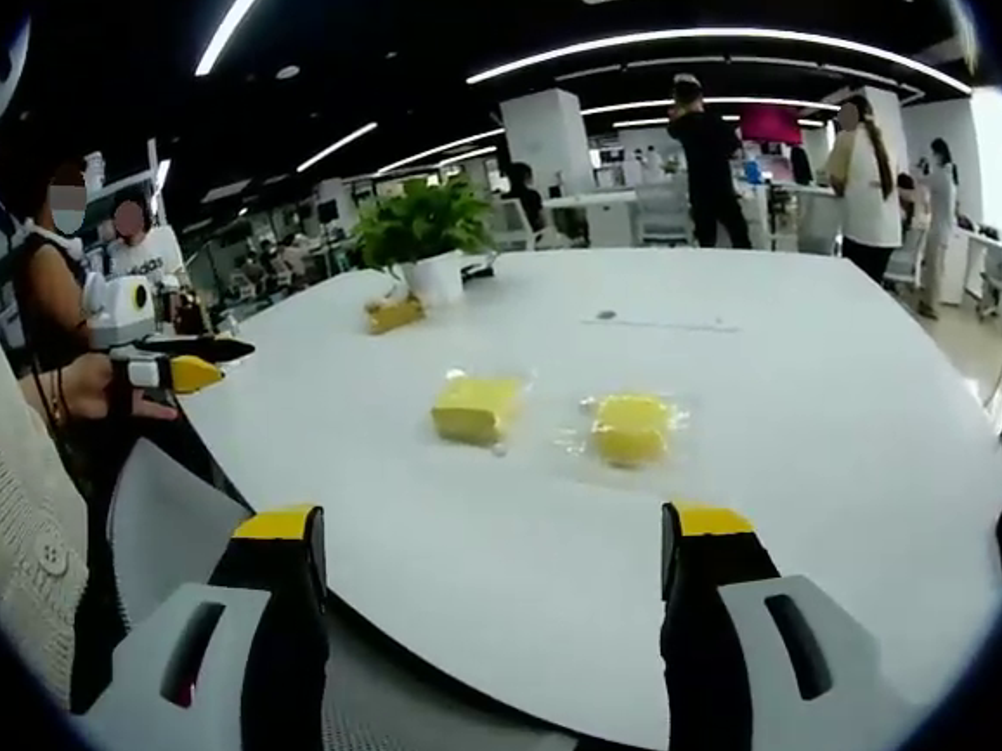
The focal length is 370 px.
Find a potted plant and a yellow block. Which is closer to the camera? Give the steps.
Potted plant: at (415, 235), depth: about 79.4 cm
Yellow block: at (474, 411), depth: about 39.9 cm
Comparison: 39.9 < 79.4
Answer: yellow block
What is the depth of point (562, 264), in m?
1.079
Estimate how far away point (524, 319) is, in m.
0.725
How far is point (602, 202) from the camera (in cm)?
293.1
